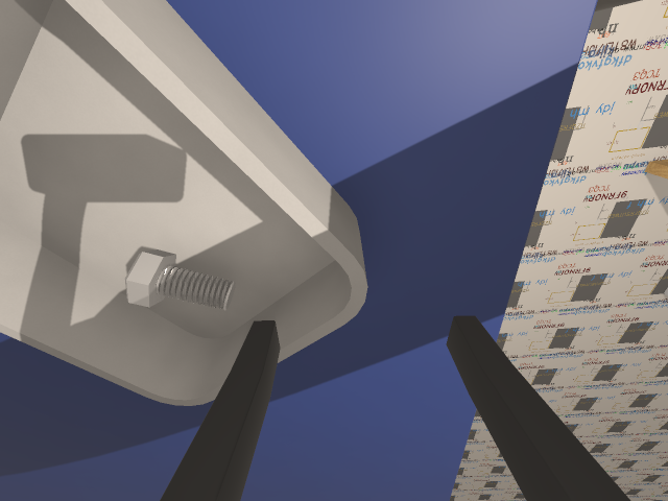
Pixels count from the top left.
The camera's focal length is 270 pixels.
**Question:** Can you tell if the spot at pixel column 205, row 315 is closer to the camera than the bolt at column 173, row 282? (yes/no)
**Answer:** no

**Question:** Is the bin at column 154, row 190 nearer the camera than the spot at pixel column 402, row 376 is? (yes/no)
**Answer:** yes

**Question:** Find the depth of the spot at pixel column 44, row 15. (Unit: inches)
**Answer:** ~4.4 inches

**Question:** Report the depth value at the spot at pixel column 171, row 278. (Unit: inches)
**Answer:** ~6.4 inches

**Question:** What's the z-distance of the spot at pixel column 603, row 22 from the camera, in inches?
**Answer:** ~27.9 inches

